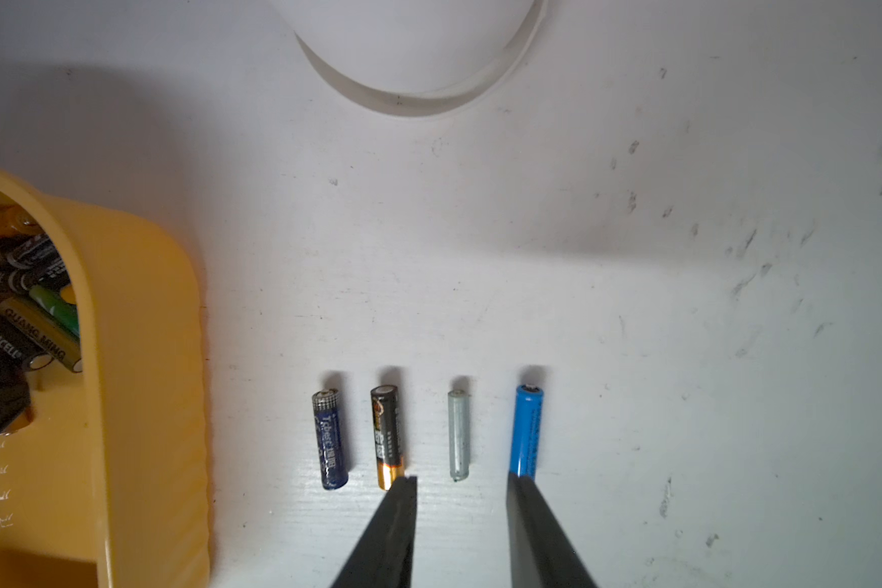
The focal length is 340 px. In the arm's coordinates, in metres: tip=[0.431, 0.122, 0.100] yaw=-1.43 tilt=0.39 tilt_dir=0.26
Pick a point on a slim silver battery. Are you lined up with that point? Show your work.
Slim silver battery: pixel (459, 402)
Where the gripper would land: (466, 391)
Error right in the picture ~ -0.003 m
Error up in the picture ~ -0.005 m
Picture right, in the arm's axes = (cos(yaw), sin(yaw)) = (cos(-1.43), sin(-1.43)) = (0.140, -0.990)
Picture up, in the arm's axes = (-sin(yaw), cos(yaw)) = (0.990, 0.140)
Move = error right * picture right + error up * picture up = -0.003 * (0.140, -0.990) + (-0.005) * (0.990, 0.140) = (-0.005, 0.002) m
New position = tip + move = (0.431, 0.122) + (-0.005, 0.002) = (0.426, 0.124) m
Length of the move = sqrt((-0.005)**2 + 0.002**2) = 0.005 m
Lined up (within 0.02 m)? 0.005 < 0.02, so yes
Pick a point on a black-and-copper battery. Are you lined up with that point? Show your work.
Black-and-copper battery: pixel (385, 400)
Where the gripper would land: (466, 391)
Error right in the picture ~ -0.041 m
Error up in the picture ~ -0.003 m
Picture right, in the arm's axes = (cos(yaw), sin(yaw)) = (cos(-1.43), sin(-1.43)) = (0.140, -0.990)
Picture up, in the arm's axes = (-sin(yaw), cos(yaw)) = (0.990, 0.140)
Move = error right * picture right + error up * picture up = -0.041 * (0.140, -0.990) + (-0.003) * (0.990, 0.140) = (-0.009, 0.040) m
New position = tip + move = (0.431, 0.122) + (-0.009, 0.040) = (0.422, 0.162) m
Length of the move = sqrt((-0.009)**2 + 0.040**2) = 0.041 m
Lined up (within 0.02 m)? 0.041 >= 0.02, so no
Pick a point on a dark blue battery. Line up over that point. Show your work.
Dark blue battery: pixel (334, 475)
Where the gripper would land: (466, 391)
Error right in the picture ~ -0.069 m
Error up in the picture ~ -0.042 m
Picture right, in the arm's axes = (cos(yaw), sin(yaw)) = (cos(-1.43), sin(-1.43)) = (0.140, -0.990)
Picture up, in the arm's axes = (-sin(yaw), cos(yaw)) = (0.990, 0.140)
Move = error right * picture right + error up * picture up = -0.069 * (0.140, -0.990) + (-0.042) * (0.990, 0.140) = (-0.051, 0.062) m
New position = tip + move = (0.431, 0.122) + (-0.051, 0.062) = (0.380, 0.184) m
Length of the move = sqrt((-0.051)**2 + 0.062**2) = 0.080 m
Lined up before the move (within 0.02 m)? 0.080 >= 0.02, so no
